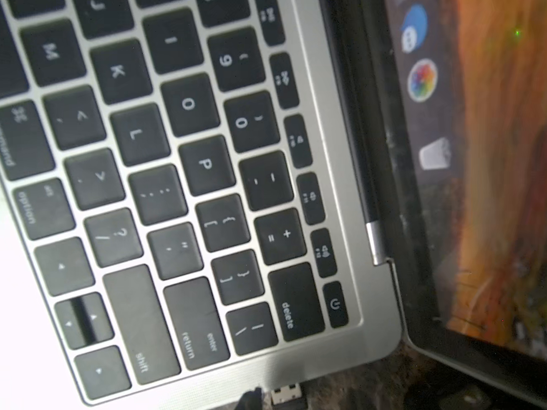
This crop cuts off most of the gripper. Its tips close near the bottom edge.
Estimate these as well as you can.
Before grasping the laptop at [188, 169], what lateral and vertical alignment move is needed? 0.039 m to the left; 0.066 m up.
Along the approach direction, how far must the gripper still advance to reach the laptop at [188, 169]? Approx. 0.034 m.
